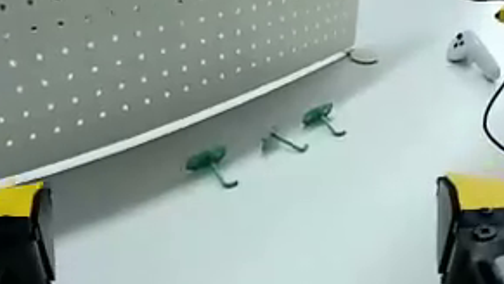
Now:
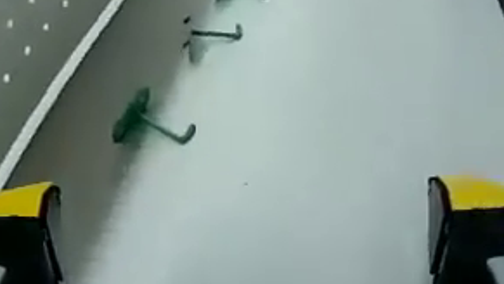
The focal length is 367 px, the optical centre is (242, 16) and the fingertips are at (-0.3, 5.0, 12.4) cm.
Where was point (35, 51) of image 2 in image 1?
[152, 104]
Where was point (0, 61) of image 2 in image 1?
[127, 96]
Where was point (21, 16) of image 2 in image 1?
[153, 79]
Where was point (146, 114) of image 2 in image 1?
[216, 164]
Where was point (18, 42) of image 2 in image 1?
[143, 93]
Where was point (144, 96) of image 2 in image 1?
[220, 152]
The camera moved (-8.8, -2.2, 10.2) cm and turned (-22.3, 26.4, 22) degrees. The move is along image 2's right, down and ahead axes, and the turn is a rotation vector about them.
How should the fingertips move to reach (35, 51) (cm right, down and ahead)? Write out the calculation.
Match in image 1: (152, 104)
Lens distortion: too large to triangulate
Depth ≈ 23.4 cm
Right of the camera ≈ -14.9 cm
Down from the camera ≈ 2.5 cm
From the fingertips = (right, down, depth) - fingertips = (-14.9, 2.5, 23.4) - (-0.3, 5.0, 12.4) = (-14.6, -2.5, 11.0) cm
Between the fingers? no
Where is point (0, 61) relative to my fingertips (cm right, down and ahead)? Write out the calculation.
Match in image 1: (127, 96)
Lens distortion: too large to triangulate
Depth ≈ 20.2 cm
Right of the camera ≈ -15.9 cm
Down from the camera ≈ 3.0 cm
From the fingertips = (right, down, depth) - fingertips = (-15.9, 3.0, 20.2) - (-0.3, 5.0, 12.4) = (-15.6, -2.0, 7.8) cm
Between the fingers? no
